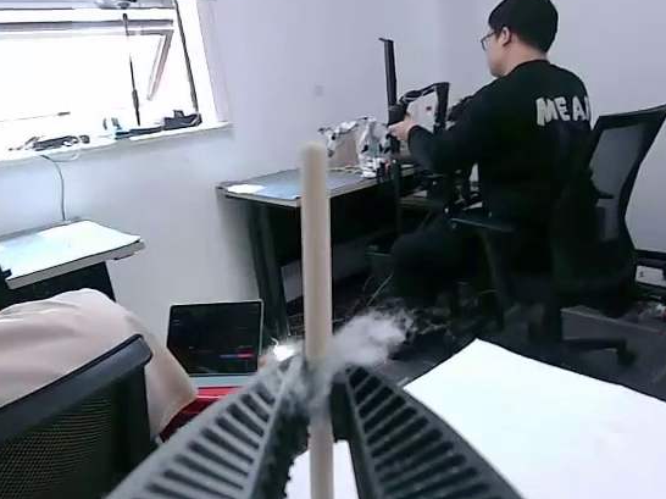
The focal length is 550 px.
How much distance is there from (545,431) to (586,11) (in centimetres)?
205.8

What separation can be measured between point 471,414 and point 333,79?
2.049 metres

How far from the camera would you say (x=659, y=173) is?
2.103 metres

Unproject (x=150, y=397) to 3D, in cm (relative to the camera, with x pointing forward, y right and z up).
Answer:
(59.5, -19.5, -15.8)

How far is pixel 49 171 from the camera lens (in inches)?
69.41

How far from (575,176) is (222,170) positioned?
1276 mm

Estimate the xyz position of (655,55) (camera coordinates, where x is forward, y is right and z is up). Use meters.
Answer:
(2.002, 1.166, 0.701)

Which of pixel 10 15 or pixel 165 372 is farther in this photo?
pixel 10 15

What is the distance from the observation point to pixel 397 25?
100.77 inches

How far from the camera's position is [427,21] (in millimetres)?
2658

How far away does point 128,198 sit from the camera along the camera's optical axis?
6.360ft

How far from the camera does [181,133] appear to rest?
79.38 inches

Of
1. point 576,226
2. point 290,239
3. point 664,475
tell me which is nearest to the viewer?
point 664,475

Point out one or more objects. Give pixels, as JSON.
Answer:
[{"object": "chopstick", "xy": [316, 244]}]

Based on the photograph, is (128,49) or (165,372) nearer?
(165,372)

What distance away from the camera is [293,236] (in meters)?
2.217

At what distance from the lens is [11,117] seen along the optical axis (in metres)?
1.734

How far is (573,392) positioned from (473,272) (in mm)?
1288
